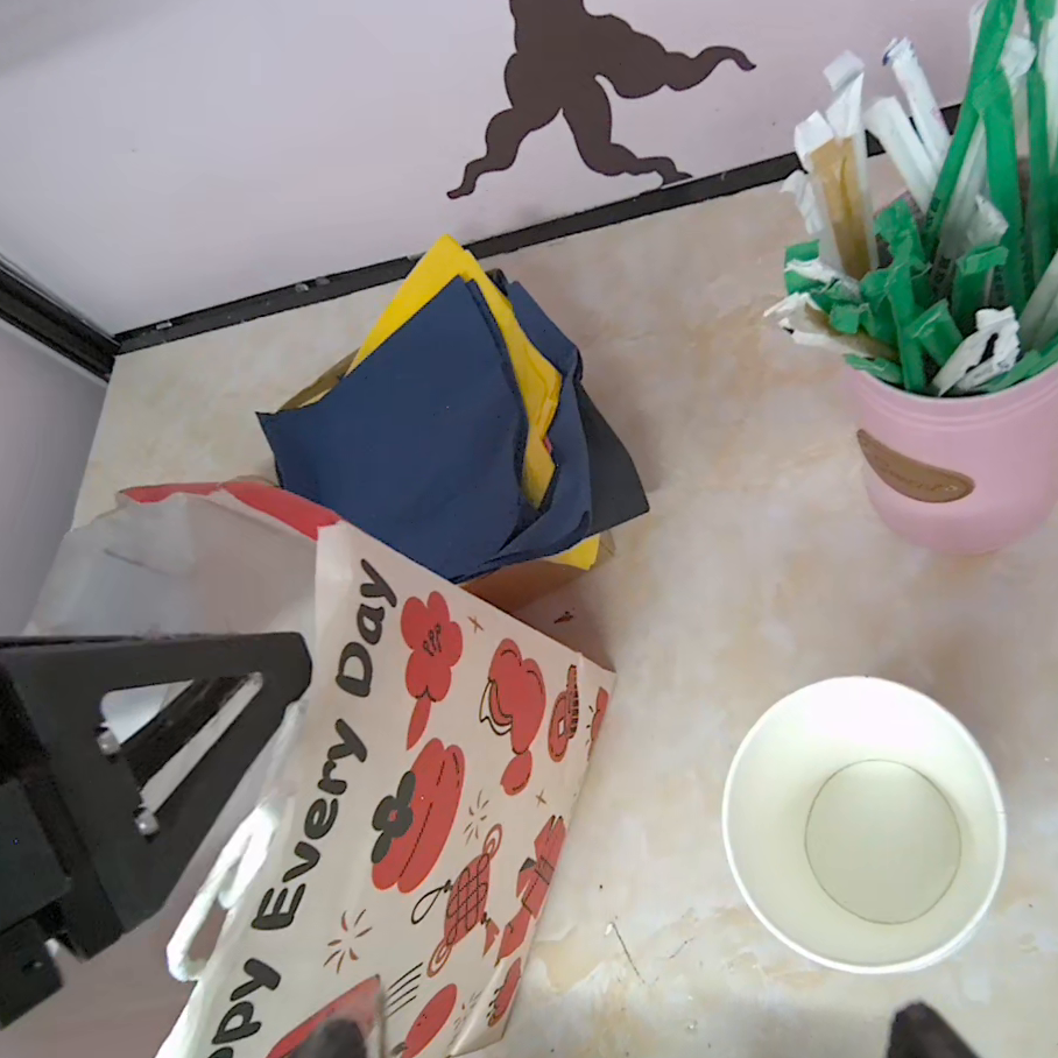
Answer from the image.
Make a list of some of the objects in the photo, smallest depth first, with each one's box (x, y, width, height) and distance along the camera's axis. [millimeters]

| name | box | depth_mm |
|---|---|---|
| white paper cup | [721, 677, 285, 296] | 331 |
| dark blue cloth | [482, 281, 110, 290] | 439 |
| yellow cloth | [354, 237, 206, 269] | 509 |
| dark blue cloth | [260, 281, 276, 300] | 544 |

